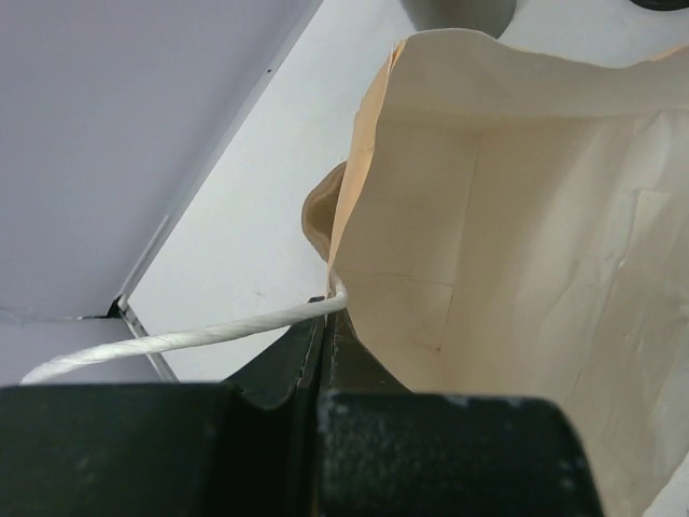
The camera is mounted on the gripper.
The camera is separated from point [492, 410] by 1.3 inches.
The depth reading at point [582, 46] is 15.7 inches.
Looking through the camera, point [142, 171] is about 22.8 inches away.
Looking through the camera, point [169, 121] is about 21.8 inches away.
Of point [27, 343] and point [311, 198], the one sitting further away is point [27, 343].
